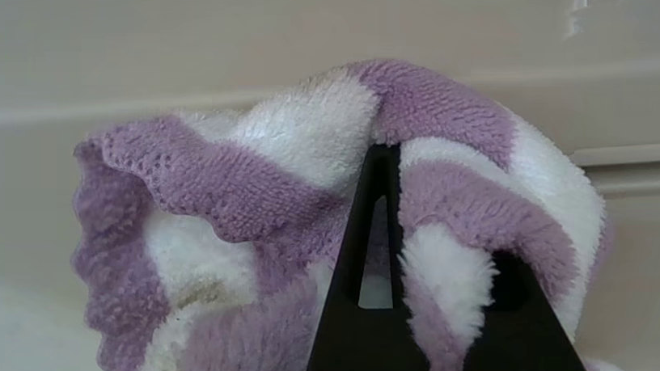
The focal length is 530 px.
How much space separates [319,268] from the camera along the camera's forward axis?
0.133 meters

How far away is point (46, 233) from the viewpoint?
19.8cm

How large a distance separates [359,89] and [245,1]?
0.263 ft

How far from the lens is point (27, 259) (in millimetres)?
207

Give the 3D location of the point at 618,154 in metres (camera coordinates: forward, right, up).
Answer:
(0.142, 0.081, 0.009)

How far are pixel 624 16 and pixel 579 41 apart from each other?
0.014 m

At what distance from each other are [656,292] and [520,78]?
96 millimetres

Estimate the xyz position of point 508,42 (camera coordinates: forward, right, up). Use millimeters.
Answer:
(146, 51, 41)

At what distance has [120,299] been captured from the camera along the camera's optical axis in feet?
0.496

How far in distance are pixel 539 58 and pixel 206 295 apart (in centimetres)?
11.2

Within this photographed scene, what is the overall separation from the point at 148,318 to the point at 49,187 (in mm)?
69

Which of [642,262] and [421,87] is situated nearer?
[421,87]

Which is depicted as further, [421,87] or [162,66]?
[162,66]

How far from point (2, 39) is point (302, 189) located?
0.481ft

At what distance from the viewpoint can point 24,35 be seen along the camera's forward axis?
0.199 meters

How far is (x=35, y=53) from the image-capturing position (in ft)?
0.629

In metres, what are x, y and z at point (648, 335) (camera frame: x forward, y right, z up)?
(0.185, 0.117, -0.055)

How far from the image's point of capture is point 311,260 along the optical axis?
135 millimetres

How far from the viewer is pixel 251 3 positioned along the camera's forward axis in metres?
0.181

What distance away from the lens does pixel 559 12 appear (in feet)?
0.482

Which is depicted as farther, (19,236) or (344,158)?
(19,236)
